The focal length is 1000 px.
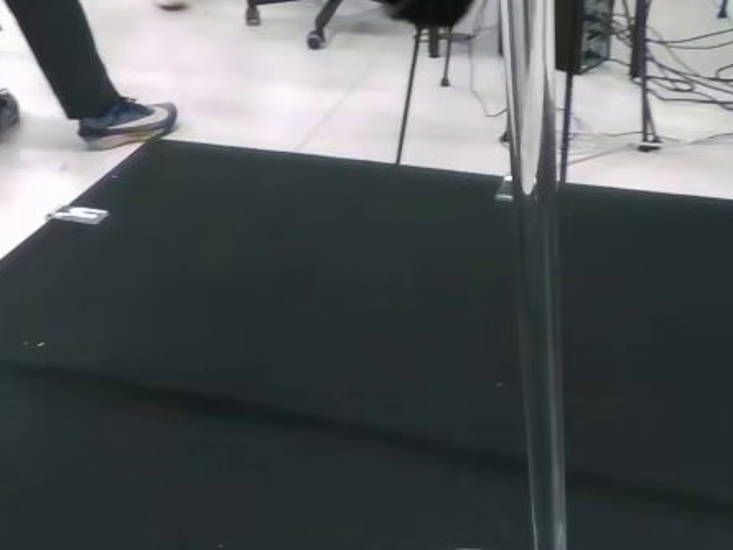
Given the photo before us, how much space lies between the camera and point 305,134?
266.6 cm

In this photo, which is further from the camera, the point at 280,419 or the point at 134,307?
the point at 134,307

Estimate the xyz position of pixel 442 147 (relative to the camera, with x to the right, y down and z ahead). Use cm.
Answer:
(19.3, -32.7, 255.6)

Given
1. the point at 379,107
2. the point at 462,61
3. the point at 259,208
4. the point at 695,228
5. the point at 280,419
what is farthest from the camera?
the point at 462,61

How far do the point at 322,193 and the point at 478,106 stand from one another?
199.3 cm

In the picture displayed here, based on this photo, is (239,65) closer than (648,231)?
No

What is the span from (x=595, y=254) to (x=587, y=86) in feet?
7.397

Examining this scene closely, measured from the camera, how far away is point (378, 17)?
3.438 metres

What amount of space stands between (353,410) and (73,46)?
6.696ft

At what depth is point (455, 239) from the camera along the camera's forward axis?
756mm

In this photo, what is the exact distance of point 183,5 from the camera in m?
3.606

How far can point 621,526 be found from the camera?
0.512 meters

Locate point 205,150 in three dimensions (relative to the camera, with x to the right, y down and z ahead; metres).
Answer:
(-0.146, -0.113, 0.910)

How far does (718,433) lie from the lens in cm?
56.6

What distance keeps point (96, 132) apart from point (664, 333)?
84.86 inches

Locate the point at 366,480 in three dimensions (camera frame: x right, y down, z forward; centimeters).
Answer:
(0.0, 11.1, 54.7)

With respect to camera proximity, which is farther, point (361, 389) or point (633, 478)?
point (361, 389)

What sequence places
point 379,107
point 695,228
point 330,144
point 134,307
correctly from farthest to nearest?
point 379,107, point 330,144, point 695,228, point 134,307

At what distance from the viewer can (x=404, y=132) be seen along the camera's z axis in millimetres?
2621

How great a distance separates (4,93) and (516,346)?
2395 millimetres

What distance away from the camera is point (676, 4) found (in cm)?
338.9

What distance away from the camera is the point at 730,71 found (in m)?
2.891

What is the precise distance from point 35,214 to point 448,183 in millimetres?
1734
